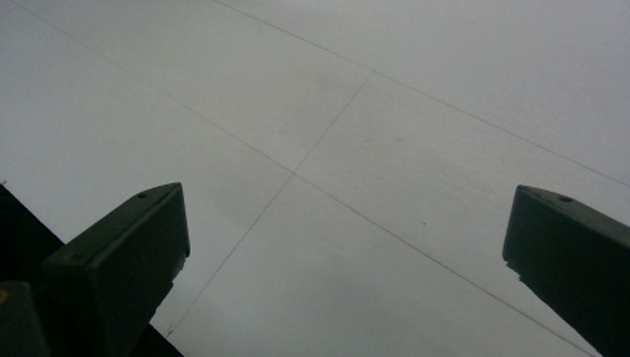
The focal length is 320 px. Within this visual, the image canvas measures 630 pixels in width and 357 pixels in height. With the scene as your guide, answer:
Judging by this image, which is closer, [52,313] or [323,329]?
[52,313]

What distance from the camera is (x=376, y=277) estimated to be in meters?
0.167

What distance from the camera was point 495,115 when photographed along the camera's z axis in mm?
200

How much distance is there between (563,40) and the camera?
0.219 meters

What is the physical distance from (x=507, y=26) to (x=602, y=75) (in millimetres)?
67

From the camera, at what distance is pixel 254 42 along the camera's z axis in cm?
24.2

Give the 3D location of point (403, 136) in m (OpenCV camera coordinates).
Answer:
(0.055, -0.026, 0.199)

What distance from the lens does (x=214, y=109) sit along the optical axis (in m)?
0.219

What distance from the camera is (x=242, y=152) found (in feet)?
0.669

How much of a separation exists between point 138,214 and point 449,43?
229mm

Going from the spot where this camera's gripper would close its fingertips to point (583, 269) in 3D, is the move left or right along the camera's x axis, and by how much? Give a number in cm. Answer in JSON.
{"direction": "right", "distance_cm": 4.2}

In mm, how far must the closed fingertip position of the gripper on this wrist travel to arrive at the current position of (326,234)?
70

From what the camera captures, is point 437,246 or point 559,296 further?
point 437,246

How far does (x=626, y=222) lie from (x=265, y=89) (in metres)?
0.220

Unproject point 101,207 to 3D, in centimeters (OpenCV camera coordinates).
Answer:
(-13.0, 1.8, 19.6)

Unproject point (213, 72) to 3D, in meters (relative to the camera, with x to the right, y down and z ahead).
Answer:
(-0.073, -0.077, 0.233)

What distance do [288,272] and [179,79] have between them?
160 millimetres

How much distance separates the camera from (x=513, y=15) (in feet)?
0.763

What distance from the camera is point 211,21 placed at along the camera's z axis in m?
0.256

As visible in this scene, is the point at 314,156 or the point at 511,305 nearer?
the point at 511,305

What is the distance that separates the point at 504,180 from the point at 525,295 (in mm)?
61

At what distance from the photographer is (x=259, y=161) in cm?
20.0

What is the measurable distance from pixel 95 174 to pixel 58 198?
2.6 cm

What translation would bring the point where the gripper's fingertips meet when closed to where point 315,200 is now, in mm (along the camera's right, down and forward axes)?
(-8, 6, 74)

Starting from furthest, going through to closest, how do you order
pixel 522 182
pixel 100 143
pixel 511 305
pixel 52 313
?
pixel 100 143
pixel 522 182
pixel 511 305
pixel 52 313

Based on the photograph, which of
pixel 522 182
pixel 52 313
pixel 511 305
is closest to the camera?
pixel 52 313

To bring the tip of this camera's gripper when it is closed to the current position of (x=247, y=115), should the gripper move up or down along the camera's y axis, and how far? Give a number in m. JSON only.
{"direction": "up", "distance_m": 0.048}
